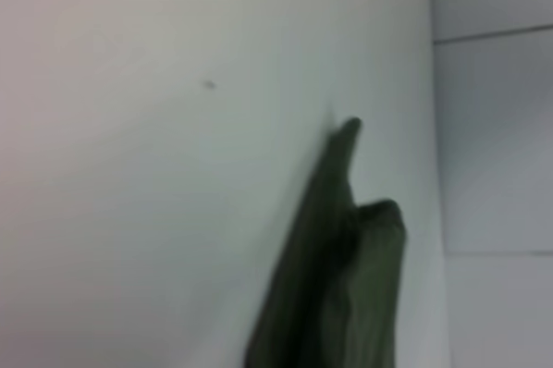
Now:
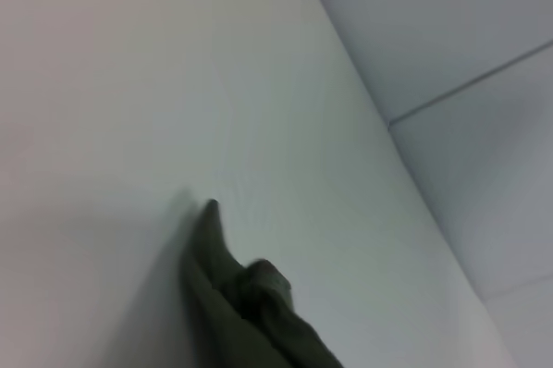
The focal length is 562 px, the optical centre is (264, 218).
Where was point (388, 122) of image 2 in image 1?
[433, 42]
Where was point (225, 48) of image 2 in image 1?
out of view
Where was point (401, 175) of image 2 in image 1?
[429, 101]
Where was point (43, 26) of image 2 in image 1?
out of view
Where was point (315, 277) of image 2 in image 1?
[363, 100]
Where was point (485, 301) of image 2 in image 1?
[447, 261]
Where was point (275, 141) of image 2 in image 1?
out of view
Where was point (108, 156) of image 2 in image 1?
out of view
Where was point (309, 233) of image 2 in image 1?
[368, 58]
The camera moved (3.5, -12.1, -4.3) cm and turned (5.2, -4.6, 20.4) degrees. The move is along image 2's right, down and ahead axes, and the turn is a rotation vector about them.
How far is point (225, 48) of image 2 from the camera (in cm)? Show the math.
In image 1: out of view, so can't triangulate
Depth by eye ≈ 47.6 cm
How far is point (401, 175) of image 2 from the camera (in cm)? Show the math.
In image 1: (429, 101)
Lens distortion: small
Without the rotation = (429, 101) rotated by (-5.2, 4.6, -20.4) degrees = (432, 92)
Disparity in y = 92 - 175 = -83 px
Pixels from centre = 92 - 218 = -126 px
Depth = (focal length · move down - pixels from centre · move ahead) / disparity = (562 · (-12.1) - (-126) · (-4.3)) / (-83) = (-6800.2 - 541.8) / (-83) = -7342 / (-83) = 88.5 cm
